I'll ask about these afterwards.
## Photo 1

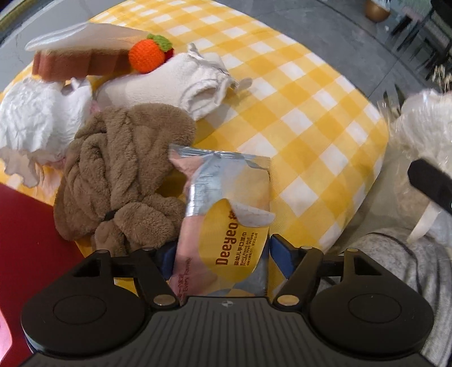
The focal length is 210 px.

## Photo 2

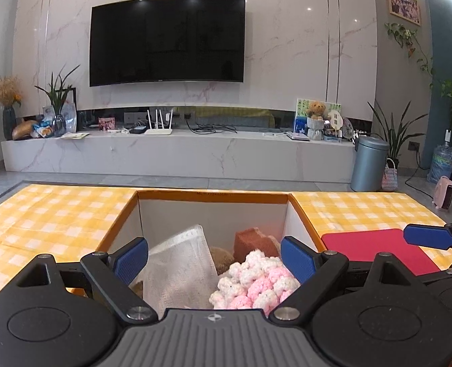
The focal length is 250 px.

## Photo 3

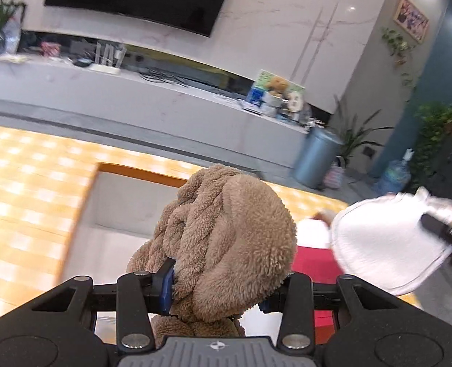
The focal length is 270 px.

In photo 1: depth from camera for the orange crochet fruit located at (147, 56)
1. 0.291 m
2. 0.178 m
2
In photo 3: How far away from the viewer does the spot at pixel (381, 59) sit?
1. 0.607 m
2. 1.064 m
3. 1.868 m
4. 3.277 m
3
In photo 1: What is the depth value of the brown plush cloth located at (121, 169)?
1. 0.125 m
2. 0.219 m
1
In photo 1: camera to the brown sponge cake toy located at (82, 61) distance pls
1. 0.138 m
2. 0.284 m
1
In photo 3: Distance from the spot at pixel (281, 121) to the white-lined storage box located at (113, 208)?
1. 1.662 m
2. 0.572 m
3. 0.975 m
1
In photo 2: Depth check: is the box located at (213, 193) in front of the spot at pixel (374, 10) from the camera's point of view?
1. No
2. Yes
2
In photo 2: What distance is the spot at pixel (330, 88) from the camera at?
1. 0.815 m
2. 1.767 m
2
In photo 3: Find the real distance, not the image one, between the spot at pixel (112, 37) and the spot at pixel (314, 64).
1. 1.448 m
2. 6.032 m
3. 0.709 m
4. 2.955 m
1
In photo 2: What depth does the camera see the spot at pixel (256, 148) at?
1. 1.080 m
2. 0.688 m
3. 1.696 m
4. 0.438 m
3
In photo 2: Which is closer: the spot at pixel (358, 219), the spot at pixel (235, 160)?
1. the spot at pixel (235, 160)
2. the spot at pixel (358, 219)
2
